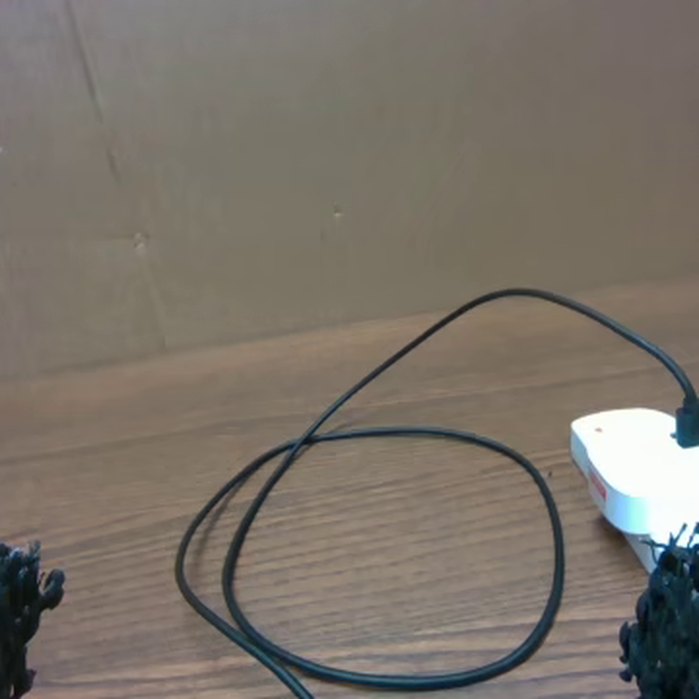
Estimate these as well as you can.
### How far do the arm's fingertips sit from the black plug? In centimetres, please.
26.6 cm.

